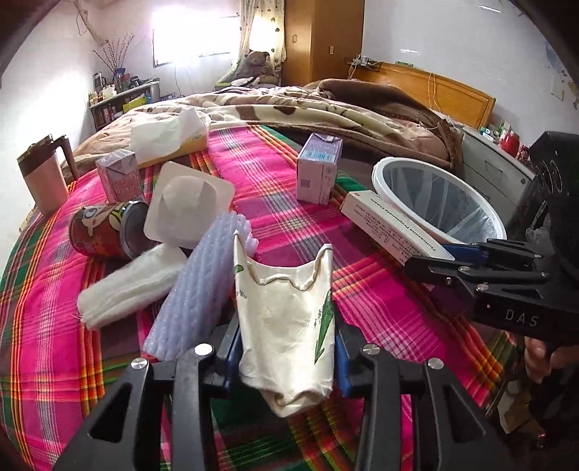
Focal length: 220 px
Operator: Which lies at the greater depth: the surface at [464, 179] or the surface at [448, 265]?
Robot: The surface at [464, 179]
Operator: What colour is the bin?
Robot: White
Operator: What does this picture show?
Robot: A black gripper holds a crumpled white carton over a bright plaid cloth scattered with empty packaging, with a lined bin and a second gripper on the right and a bed behind.
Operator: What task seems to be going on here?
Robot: Clearing rubbish into a bin
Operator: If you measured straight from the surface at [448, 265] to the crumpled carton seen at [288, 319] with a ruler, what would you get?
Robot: 4.3 inches
